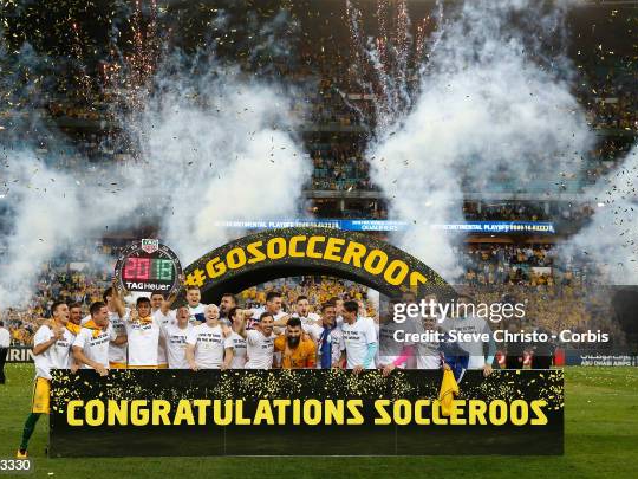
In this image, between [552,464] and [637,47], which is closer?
[552,464]

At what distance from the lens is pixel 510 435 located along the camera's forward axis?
1193cm

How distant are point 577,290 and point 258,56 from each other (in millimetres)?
26169

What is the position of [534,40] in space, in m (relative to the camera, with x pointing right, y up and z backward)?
(10.29, 9.47, -49.49)

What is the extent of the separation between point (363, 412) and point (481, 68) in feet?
126

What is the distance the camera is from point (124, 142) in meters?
48.0

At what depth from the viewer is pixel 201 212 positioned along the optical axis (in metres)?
44.9

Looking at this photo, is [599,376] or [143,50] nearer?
[599,376]

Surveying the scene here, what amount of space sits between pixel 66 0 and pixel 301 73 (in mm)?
11430

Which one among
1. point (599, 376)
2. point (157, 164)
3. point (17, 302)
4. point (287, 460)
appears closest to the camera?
point (287, 460)

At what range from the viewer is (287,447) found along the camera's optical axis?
38.4 ft

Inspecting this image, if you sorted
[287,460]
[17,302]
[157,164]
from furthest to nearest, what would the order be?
[157,164]
[17,302]
[287,460]

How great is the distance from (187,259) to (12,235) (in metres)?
8.02

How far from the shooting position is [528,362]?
65.5ft

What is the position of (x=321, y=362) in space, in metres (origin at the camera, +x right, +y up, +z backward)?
(0.04, -1.58, -13.36)

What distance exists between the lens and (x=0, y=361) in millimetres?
24043

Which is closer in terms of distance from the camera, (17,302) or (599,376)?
(599,376)

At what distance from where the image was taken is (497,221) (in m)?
46.5

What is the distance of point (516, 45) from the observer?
4899 cm

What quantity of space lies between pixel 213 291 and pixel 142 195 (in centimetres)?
3030

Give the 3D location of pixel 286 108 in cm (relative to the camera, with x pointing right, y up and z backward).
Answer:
(-152, 614, -4853)

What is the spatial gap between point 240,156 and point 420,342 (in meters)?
34.4

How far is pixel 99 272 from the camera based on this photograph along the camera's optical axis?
42989 mm
